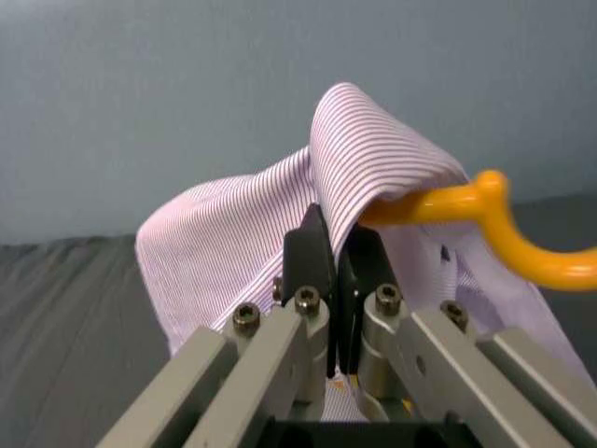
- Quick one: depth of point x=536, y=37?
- 38.3 centimetres.
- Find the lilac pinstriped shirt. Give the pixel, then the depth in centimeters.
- x=234, y=238, 17.5 centimetres
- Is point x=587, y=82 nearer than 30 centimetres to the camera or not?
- Nope.
